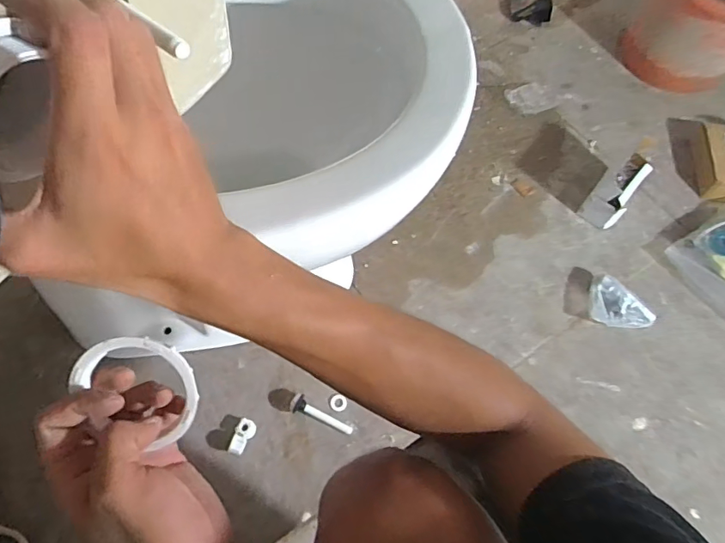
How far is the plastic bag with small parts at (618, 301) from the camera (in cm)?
70.5
